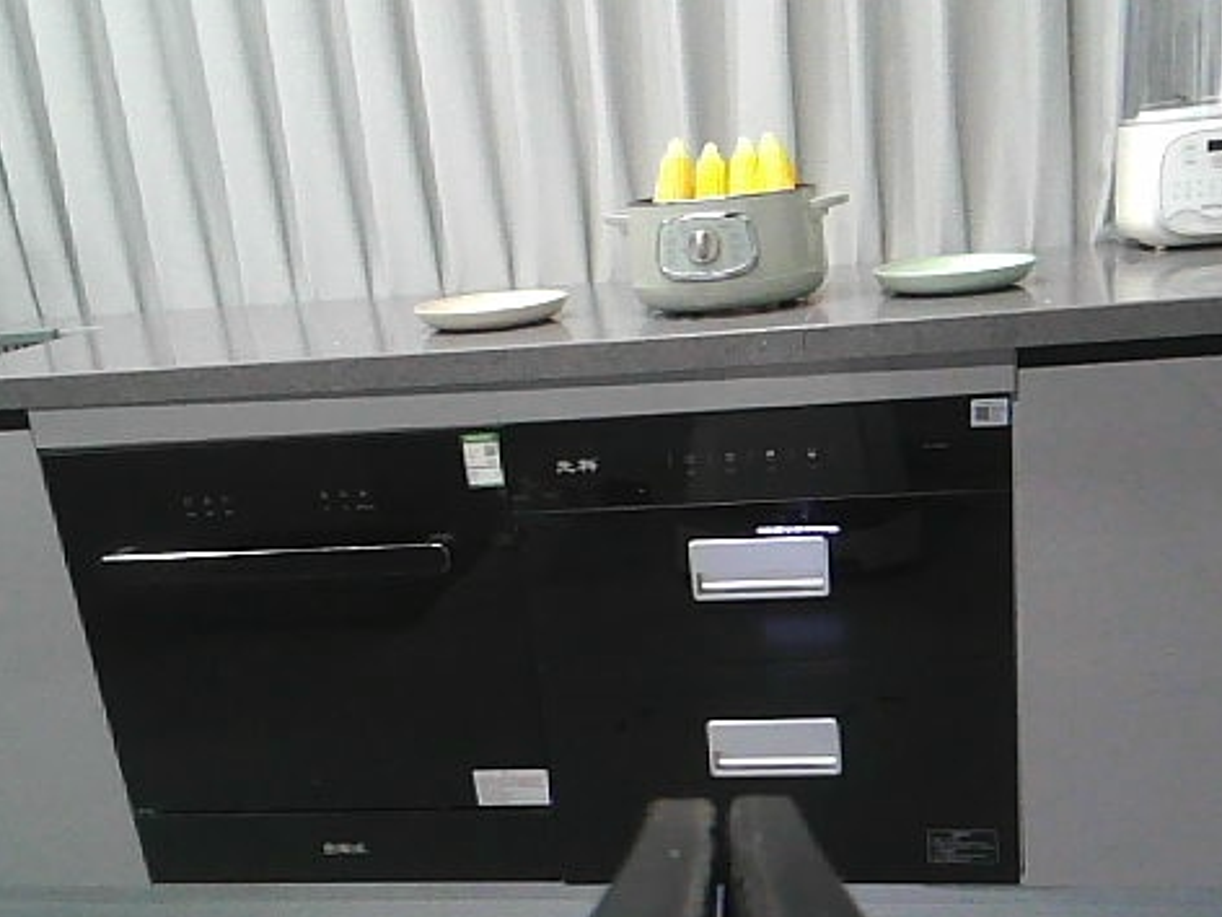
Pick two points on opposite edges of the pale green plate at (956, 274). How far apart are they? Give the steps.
True size: about 17.9 cm
Opposite edges: (876, 279), (1031, 271)
Size in pixels = sqrt((1031 - 876)^2 + (279 - 271)^2) = 155 px
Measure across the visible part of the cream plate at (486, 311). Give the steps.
True size: about 17.9 cm
Opposite edges: (418, 318), (565, 304)
Size in pixels = sqrt((565 - 418)^2 + (318 - 304)^2) = 148 px
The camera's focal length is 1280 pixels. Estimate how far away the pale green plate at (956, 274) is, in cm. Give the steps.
Distance = focal length * true size / size in pixels = 1280 * 17.9 / 155 = 147.8 cm
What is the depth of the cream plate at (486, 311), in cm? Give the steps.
Distance = focal length * true size / size in pixels = 1280 * 17.9 / 148 = 154.8 cm
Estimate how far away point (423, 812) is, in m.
1.677
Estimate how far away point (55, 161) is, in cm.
209.0
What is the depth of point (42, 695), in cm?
169.1
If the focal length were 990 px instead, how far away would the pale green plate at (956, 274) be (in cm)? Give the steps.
Distance = focal length * true size / size in pixels = 990 * 17.9 / 155 = 114.3 cm
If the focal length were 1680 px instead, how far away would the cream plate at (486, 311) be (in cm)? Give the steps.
Distance = focal length * true size / size in pixels = 1680 * 17.9 / 148 = 203.2 cm
